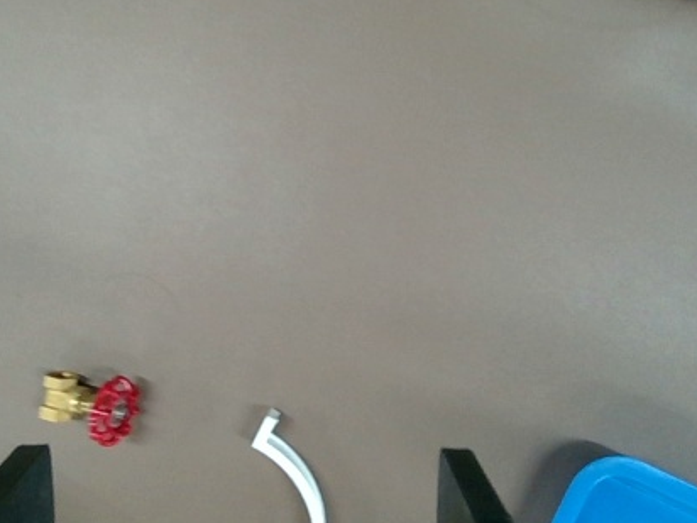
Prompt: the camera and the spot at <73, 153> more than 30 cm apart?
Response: Yes

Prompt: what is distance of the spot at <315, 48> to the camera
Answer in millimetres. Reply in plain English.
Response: The depth of the spot at <315, 48> is 496 mm.

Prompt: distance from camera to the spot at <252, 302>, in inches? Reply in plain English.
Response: In this image, the depth of the spot at <252, 302> is roughly 19.8 in.

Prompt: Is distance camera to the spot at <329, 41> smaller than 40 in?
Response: Yes

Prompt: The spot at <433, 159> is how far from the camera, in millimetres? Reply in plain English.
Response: In camera coordinates, the spot at <433, 159> has a depth of 499 mm.

